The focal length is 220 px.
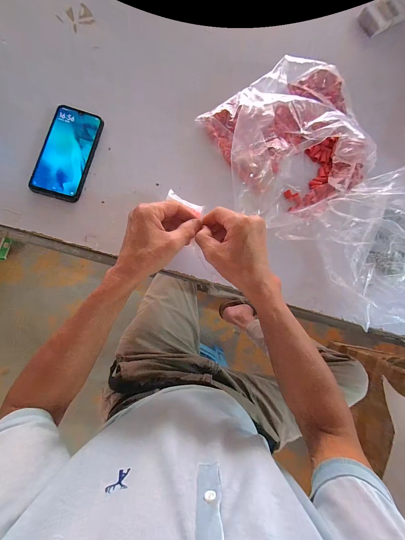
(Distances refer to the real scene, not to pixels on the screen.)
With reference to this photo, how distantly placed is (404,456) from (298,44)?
130.4 cm

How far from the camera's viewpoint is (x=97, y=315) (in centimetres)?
28.2

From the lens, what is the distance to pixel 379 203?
0.434m

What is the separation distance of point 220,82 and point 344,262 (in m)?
0.448

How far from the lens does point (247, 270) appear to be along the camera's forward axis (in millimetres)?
271

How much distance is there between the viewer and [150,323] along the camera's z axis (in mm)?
517

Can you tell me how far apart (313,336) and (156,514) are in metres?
1.282

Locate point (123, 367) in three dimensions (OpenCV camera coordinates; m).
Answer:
(-0.155, 0.191, 0.437)

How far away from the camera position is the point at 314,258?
0.406 m

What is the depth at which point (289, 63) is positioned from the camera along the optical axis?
39.8cm

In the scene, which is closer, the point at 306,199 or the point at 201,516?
the point at 201,516

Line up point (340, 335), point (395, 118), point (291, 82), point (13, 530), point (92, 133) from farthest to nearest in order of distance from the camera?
point (340, 335) > point (395, 118) > point (291, 82) > point (92, 133) > point (13, 530)

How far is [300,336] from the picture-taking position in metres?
0.297

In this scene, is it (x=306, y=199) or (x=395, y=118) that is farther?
(x=395, y=118)

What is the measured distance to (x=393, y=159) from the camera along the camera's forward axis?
0.480 m

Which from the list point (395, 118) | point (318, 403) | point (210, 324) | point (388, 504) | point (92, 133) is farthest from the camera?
point (210, 324)

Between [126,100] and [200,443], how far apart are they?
0.570 m

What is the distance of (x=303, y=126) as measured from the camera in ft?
1.222

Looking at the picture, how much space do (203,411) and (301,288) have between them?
270mm

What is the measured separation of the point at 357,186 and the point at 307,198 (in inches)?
3.44

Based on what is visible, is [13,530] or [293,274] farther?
[293,274]

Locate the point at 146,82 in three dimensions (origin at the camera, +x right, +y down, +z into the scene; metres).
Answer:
(-0.109, -0.363, 0.430)

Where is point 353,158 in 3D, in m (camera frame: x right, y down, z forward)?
(0.281, -0.206, 0.413)
